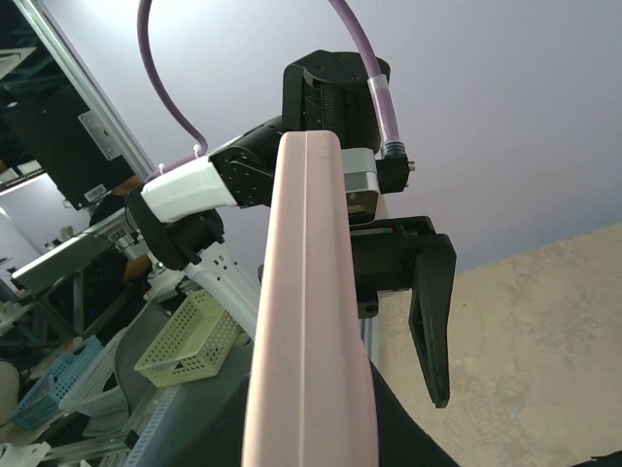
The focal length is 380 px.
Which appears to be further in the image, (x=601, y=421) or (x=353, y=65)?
(x=601, y=421)

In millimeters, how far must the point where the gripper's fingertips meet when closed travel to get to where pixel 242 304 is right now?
454

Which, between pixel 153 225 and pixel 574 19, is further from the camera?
pixel 574 19

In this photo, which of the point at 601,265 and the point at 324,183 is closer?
the point at 324,183

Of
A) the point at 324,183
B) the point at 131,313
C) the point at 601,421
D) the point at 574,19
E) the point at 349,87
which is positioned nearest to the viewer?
the point at 324,183

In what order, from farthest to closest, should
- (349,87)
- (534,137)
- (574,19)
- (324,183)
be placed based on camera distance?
(534,137), (574,19), (349,87), (324,183)

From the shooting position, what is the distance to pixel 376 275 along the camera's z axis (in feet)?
0.777

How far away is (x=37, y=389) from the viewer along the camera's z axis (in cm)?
124.4

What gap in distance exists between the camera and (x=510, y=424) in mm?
466

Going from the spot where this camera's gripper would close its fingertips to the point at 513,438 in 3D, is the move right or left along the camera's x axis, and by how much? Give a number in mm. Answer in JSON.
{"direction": "right", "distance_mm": 242}

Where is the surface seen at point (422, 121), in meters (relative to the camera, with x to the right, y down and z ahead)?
(0.202, -0.200, 0.690)

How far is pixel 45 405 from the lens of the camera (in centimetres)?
117.0

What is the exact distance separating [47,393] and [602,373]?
141.8 cm

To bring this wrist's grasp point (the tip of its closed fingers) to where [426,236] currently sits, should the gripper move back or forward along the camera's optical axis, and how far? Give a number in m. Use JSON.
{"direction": "forward", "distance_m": 0.127}

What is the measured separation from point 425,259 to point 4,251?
4165mm

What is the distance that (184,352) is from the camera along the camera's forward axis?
97.6 centimetres

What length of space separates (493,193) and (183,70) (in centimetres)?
63.8

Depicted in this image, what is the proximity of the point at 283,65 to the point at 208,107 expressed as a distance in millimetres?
173

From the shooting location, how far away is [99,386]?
1139mm

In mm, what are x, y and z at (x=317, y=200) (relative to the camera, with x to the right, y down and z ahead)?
(2, -8, 105)

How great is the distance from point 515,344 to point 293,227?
58.0 centimetres

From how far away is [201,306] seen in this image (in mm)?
1119

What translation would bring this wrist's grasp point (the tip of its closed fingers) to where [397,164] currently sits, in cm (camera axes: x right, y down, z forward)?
(4.0, -6.5, 8.7)

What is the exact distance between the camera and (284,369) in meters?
0.070

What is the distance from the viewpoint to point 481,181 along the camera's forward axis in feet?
2.368

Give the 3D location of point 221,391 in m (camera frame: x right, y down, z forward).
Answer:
(-0.016, 0.028, 0.067)
